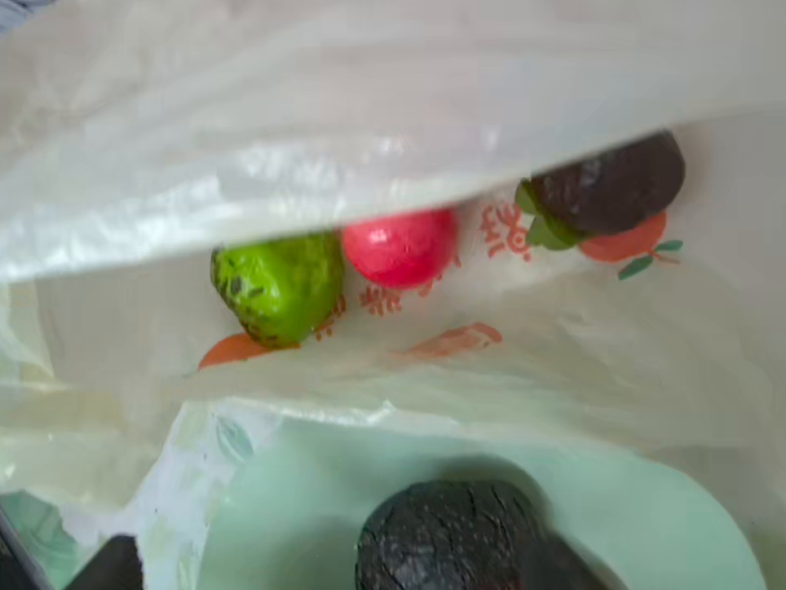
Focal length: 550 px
In which direction and by how much should the end effector translate sideways to align with the dark fruit at [610, 187], in cm? Count right as positive.

11.9

From the gripper's perspective, how far above or below its aim is the dark fruit at [610, 187], in cm? Use signs: + is up.

0.7

The apple at [398, 246], left of the hand or right of it?

right

Looking at the gripper, is the green ball at [280, 285] off to its left or its right?

left

What forward advance puts the fingertips level with the green ball at [280, 285], in cm?

17.9

How far from the camera would you say the dark fruit at [610, 187] is, in cm?

22.9

